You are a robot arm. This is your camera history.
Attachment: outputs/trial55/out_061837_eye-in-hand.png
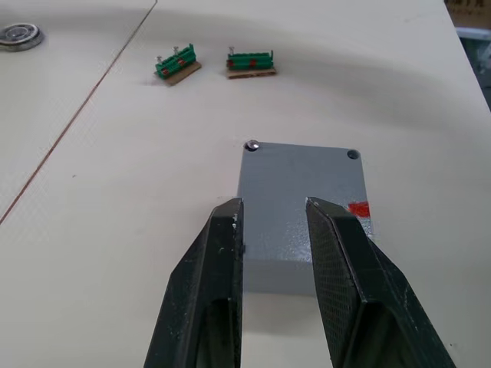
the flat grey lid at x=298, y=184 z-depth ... 17.0 centimetres
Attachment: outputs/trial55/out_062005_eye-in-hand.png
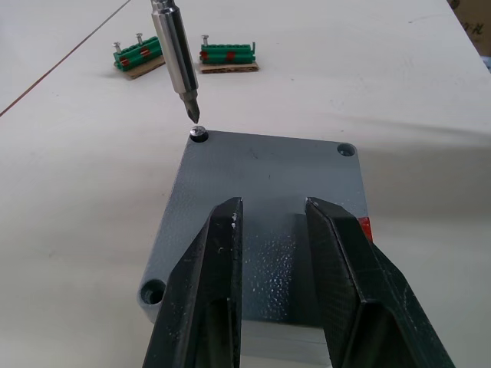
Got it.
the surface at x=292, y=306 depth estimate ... 8.5 centimetres
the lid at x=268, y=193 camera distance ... 11.1 centimetres
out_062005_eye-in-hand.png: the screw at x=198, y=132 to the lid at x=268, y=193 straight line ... 4.0 centimetres
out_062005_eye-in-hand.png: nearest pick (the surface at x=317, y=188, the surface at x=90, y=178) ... the surface at x=317, y=188
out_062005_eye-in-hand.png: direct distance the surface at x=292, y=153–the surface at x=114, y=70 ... 22.1 centimetres
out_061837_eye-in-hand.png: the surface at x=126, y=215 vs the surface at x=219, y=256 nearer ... the surface at x=219, y=256
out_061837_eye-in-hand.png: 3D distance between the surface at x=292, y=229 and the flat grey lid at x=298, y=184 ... 2.9 centimetres
